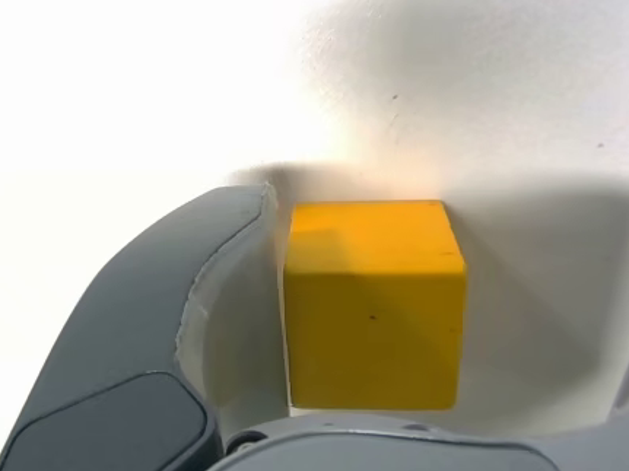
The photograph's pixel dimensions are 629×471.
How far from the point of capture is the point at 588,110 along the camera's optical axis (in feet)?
0.487

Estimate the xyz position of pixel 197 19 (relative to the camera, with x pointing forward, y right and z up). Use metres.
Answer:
(0.142, -0.030, 0.055)

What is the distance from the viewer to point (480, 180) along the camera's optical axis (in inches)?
6.21

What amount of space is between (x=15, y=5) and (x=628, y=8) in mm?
151

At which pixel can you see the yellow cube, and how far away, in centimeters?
[374, 308], 12.2 centimeters

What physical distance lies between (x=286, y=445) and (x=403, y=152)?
0.355 ft

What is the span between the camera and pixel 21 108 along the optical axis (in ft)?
0.508

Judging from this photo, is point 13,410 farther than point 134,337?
Yes

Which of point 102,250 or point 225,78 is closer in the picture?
point 225,78

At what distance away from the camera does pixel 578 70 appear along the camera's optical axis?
0.144 meters

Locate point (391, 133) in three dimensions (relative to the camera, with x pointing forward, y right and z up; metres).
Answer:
(0.153, 0.020, 0.027)

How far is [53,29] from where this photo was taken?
145mm

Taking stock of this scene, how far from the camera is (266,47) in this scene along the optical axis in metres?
0.145

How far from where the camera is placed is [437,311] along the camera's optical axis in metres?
0.122

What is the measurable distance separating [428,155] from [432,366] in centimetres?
5.8

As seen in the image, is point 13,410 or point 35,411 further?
point 13,410

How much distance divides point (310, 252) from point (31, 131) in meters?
0.092

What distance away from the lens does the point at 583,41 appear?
14.1cm
